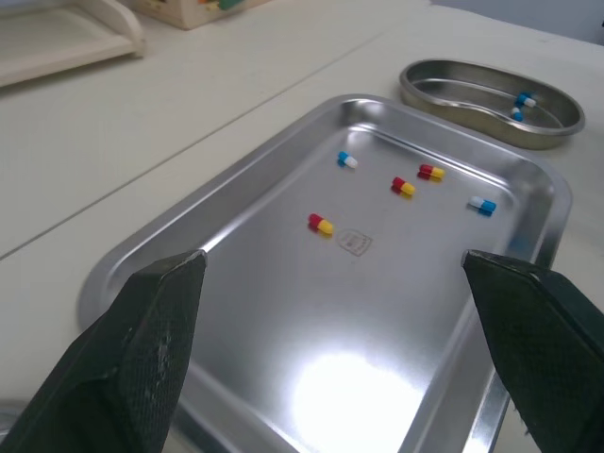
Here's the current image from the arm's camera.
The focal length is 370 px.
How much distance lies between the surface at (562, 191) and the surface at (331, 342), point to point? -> 8.0 in
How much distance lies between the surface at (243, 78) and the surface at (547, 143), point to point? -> 12.1 in
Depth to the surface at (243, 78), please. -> 15.9 in
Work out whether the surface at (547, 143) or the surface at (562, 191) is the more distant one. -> the surface at (547, 143)
